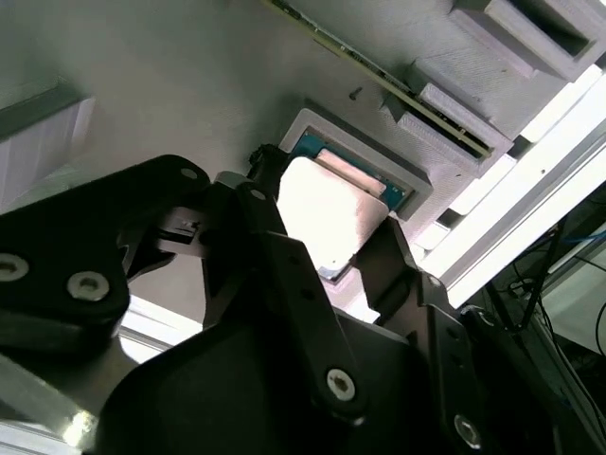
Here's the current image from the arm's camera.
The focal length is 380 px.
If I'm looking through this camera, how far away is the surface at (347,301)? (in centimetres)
About 19.4 cm
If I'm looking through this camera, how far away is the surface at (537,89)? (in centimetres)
About 12.9 cm
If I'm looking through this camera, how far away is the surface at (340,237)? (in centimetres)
About 14.9 cm
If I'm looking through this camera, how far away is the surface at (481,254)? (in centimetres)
About 17.9 cm
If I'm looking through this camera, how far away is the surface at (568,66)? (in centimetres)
About 10.3 cm
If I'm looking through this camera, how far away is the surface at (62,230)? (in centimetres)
About 7.1 cm
